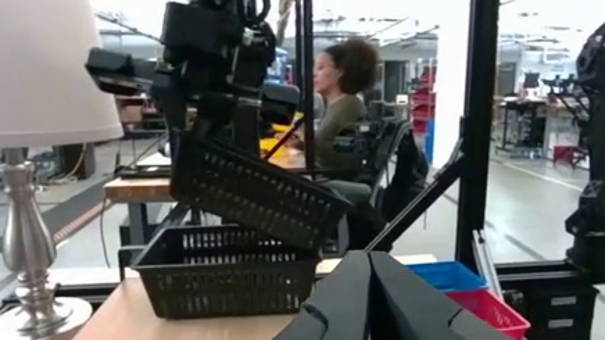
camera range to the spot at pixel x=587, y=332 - 753 mm
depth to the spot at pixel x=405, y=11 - 5049 mm
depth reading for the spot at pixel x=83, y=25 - 550 mm
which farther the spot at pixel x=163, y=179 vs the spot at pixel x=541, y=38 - the spot at pixel x=541, y=38
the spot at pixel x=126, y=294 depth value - 449 mm
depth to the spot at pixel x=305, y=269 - 370 mm
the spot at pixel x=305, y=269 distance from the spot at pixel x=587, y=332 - 671 mm
